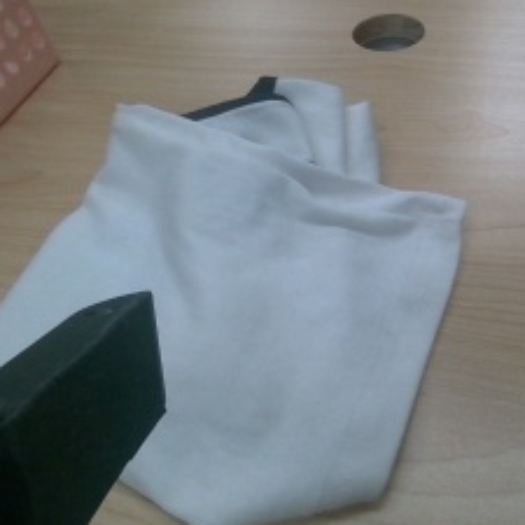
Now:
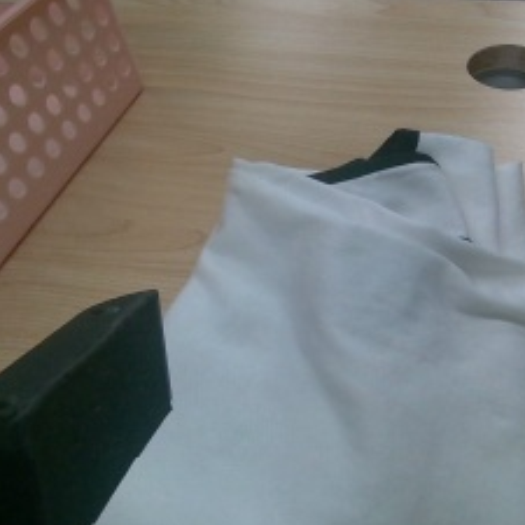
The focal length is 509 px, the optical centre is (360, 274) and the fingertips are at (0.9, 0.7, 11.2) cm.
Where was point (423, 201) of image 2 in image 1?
[276, 133]
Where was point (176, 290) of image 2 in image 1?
[65, 214]
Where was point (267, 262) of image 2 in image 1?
[140, 186]
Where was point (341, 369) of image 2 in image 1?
[190, 262]
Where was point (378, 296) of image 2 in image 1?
[227, 206]
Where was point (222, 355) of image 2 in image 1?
[97, 261]
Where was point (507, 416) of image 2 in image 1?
[331, 297]
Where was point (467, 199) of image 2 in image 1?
[317, 132]
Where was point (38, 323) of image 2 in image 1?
out of view
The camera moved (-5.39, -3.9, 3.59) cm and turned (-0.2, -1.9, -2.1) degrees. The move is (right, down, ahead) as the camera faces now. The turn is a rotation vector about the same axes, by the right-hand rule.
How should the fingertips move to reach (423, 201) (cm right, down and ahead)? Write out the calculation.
Same point in image 1: (276, 133)
Lens distortion: small
Corrected for the turn = (276, 133) rotated by (0.2, 1.9, 2.1) degrees = (298, 129)
Shift in x = 298 - 423 = -125 px
Pixels from centre = 298 - 360 = -62 px
Depth = (focal length * move right - pixels from centre * move ahead) / shift = (509 * (-5.39) - (-62) * 3.59) / (-125) = (-2743.51 - (-222.58)) / (-125) = -2520.93 / (-125) = 20.2 cm
Right of the camera = (x - centre x) * depth / focal length = (423 - 360) * 20.2 / 509 = 2.5 cm
Down from the camera = (y - centre y) * depth / focal length = (201 - 274) * 20.2 / 509 = -2.9 cm
Offset = (right, down, depth) - fingertips = (2.5, -2.9, 20.2) - (0.9, 0.7, 11.2) = (1.6, -3.6, 9.0) cm
If I closed now, would that point be between the fingertips? no
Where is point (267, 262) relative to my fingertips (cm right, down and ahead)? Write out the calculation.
Same point in image 1: (140, 186)
Lens distortion: small
Corrected for the turn = (140, 186) rotated by (0.2, 1.9, 2.1) degrees = (163, 178)
Shift in x = 163 - 267 = -104 px
Pixels from centre = 163 - 360 = -197 px
Depth = (focal length * move right - pixels from centre * move ahead) / shift = (509 * (-5.39) - (-197) * 3.59) / (-104) = (-2743.51 - (-707.23)) / (-104) = -2036.28 / (-104) = 19.6 cm
Right of the camera = (x - centre x) * depth / focal length = (267 - 360) * 19.6 / 509 = -3.6 cm
Down from the camera = (y - centre y) * depth / focal length = (262 - 274) * 19.6 / 509 = -0.5 cm
Offset = (right, down, depth) - fingertips = (-3.6, -0.5, 19.6) - (0.9, 0.7, 11.2) = (-4.5, -1.2, 8.4) cm
If I closed now, would that point be between the fingertips? no
